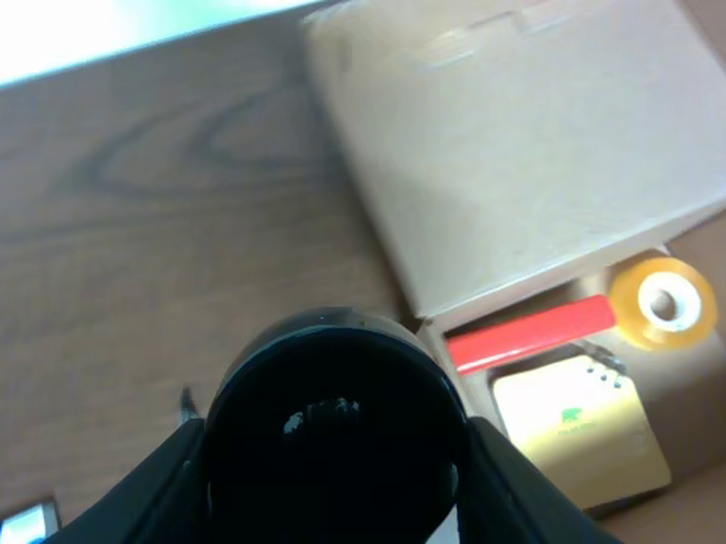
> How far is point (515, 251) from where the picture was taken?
Somewhere near 22.2 cm.
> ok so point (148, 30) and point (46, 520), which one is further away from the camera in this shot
It's point (148, 30).
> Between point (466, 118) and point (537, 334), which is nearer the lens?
Closer: point (466, 118)
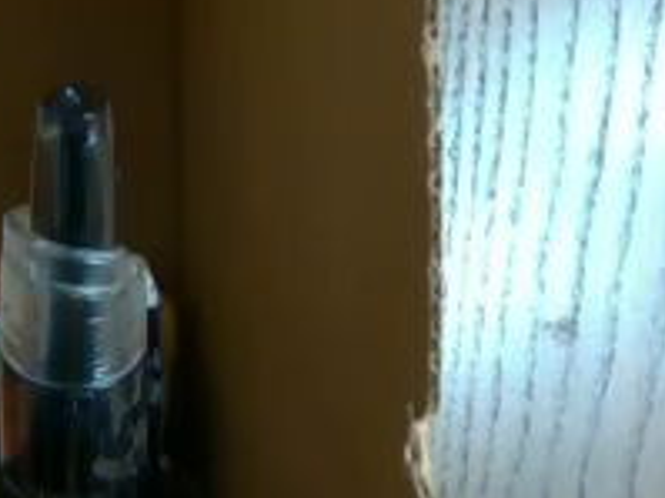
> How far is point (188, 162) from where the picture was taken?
Somewhere near 19.9 cm.
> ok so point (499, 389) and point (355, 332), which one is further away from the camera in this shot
It's point (499, 389).
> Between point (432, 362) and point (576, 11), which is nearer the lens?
Closer: point (432, 362)
